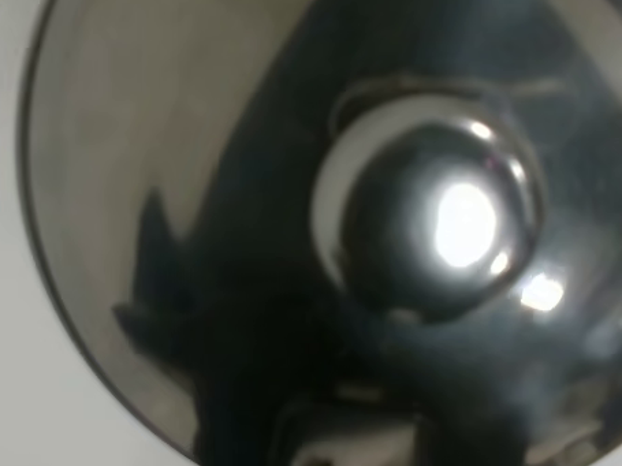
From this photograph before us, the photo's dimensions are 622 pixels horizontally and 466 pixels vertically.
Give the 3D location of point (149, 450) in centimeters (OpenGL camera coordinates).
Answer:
(-6.8, -9.2, -35.1)

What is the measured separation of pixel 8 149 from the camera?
363mm

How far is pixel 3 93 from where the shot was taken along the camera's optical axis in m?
0.363

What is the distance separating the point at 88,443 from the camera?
35.7cm

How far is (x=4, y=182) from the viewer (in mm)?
364

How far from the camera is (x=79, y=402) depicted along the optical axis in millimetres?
358

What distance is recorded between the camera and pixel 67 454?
1.180 feet

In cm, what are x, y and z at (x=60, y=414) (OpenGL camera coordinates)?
(-10.8, -7.9, -36.0)

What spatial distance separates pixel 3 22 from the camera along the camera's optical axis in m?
0.362

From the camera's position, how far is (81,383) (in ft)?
1.174

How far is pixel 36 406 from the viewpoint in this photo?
1.190 feet

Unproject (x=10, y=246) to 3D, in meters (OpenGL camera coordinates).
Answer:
(-0.131, -0.006, -0.364)
